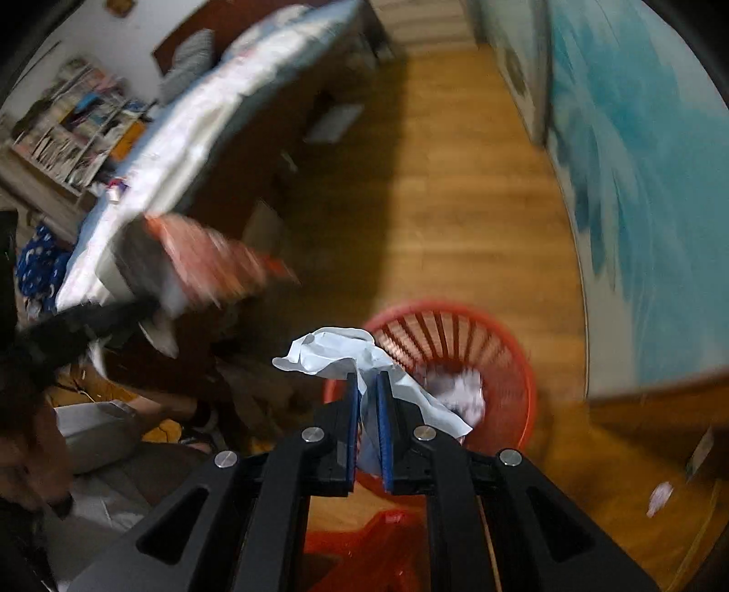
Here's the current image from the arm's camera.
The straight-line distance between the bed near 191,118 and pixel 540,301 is 82.5 centimetres.
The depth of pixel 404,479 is 6.5 centimetres.
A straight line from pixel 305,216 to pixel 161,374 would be 67.7 centimetres long.
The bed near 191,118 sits 36.6 centimetres from the camera.
